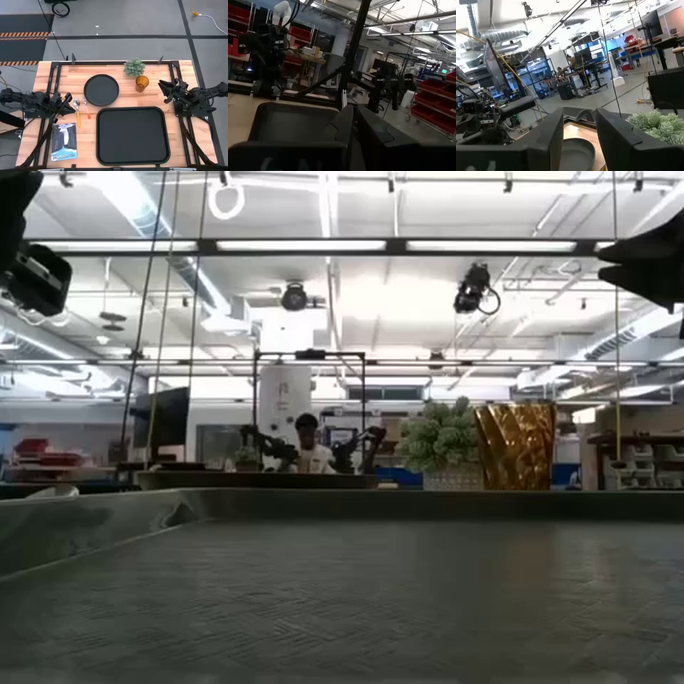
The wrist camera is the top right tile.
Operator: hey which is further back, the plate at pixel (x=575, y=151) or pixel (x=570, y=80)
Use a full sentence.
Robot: Comparing pixel (x=570, y=80) and the plate at pixel (x=575, y=151), the more distant object is pixel (x=570, y=80).
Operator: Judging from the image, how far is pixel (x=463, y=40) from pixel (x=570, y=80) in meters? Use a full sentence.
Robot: The direct distance between pixel (x=463, y=40) and pixel (x=570, y=80) works out to 3.26 metres.
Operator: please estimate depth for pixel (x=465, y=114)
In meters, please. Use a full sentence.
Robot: Seen from the camera, pixel (x=465, y=114) lies at a depth of 0.55 metres.
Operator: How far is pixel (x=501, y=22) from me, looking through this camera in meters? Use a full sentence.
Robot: The camera sees pixel (x=501, y=22) at a depth of 4.00 metres.
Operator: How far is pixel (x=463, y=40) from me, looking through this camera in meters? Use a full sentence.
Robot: In camera coordinates, pixel (x=463, y=40) has a depth of 3.93 metres.
